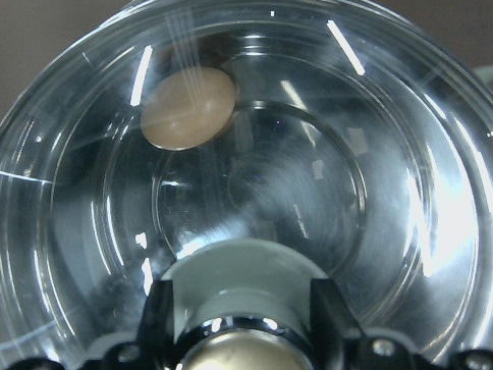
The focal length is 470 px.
Would the left-right distance between the egg at (186, 110) and the lid start shrinking if the egg at (186, 110) rolled toward the left of the picture? Answer: No
To grab the egg at (186, 110) from the side while staying clear of the lid, approach from its right or left side, camera's view? Answer: Left
